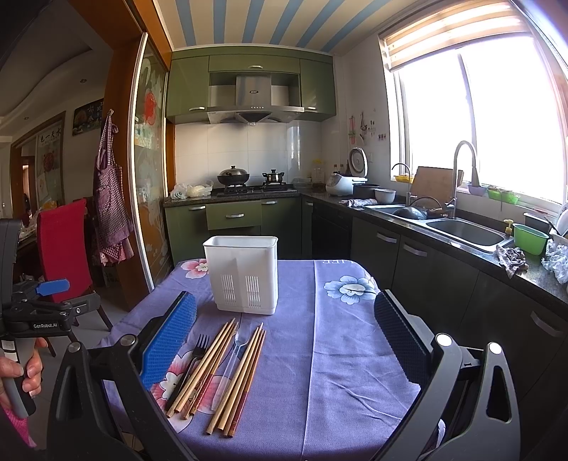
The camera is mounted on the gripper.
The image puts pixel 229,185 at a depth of 2.05 m.
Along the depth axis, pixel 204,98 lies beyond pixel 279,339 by 1.33 m.
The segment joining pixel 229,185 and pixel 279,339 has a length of 1.89 m.
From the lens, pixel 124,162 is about 1.07 m away.
